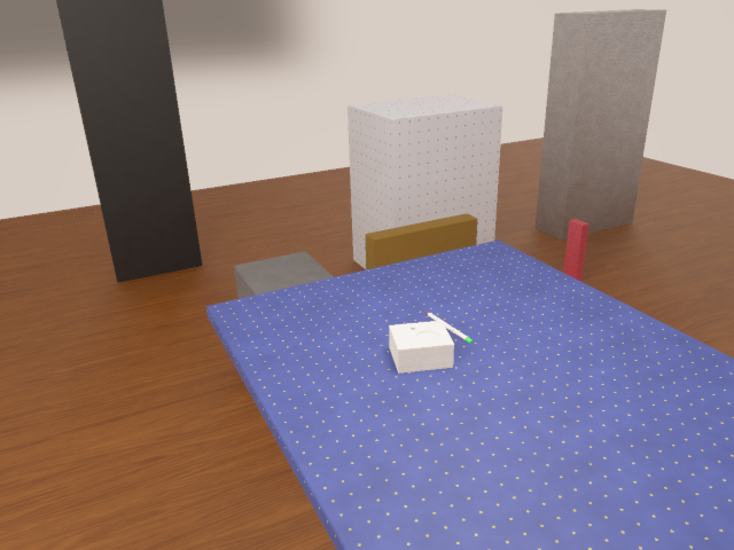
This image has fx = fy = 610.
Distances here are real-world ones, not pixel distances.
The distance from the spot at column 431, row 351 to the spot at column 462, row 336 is 4.8 inches.
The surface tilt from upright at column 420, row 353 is 2°.
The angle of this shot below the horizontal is 24°.
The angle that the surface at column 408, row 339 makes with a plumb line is 90°.
